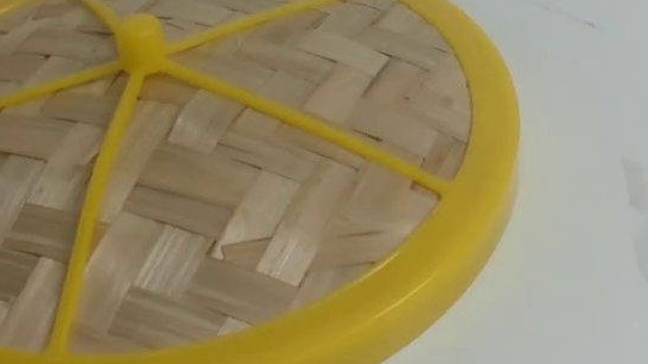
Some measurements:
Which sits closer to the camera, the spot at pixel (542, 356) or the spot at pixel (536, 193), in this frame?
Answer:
the spot at pixel (542, 356)
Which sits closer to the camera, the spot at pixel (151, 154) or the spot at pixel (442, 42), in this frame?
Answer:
the spot at pixel (151, 154)
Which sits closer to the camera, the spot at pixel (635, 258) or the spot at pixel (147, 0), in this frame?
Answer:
the spot at pixel (635, 258)
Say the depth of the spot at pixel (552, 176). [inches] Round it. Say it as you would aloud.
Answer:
thirteen inches
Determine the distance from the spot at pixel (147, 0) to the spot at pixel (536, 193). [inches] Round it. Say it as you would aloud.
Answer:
six inches
